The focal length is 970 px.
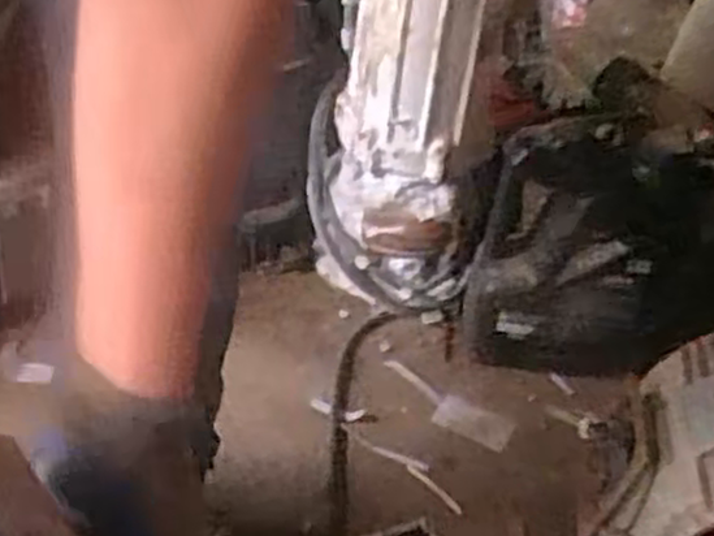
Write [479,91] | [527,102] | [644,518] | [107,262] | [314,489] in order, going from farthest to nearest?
[527,102], [479,91], [314,489], [644,518], [107,262]

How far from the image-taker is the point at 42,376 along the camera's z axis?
1.00 m

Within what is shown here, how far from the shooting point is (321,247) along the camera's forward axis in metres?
1.20

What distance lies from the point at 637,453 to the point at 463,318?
36.9cm

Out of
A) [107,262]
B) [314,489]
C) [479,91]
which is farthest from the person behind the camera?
[479,91]

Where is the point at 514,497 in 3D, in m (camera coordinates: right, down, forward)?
(0.156, 0.229, 0.976)

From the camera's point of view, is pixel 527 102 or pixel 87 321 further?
pixel 527 102

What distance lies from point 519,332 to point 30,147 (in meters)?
0.57

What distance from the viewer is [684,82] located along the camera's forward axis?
4.347 ft

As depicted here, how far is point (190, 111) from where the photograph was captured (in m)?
0.41

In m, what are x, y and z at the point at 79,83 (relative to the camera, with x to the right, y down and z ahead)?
(-0.125, -0.083, 0.430)

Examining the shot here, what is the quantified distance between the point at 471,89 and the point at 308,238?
0.29 m

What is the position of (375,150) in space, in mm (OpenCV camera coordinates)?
(20, -133, 1086)

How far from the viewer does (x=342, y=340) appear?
3.745 feet

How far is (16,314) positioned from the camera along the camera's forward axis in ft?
3.31

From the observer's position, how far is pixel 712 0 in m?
1.27

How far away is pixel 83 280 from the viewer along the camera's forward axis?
17.83 inches

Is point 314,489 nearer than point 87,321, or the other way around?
point 87,321

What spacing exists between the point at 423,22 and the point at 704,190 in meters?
0.37

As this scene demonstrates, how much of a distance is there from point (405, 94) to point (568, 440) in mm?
411

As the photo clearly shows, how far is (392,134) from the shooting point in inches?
41.96

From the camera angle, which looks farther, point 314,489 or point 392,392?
point 392,392

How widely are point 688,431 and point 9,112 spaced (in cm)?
73.4
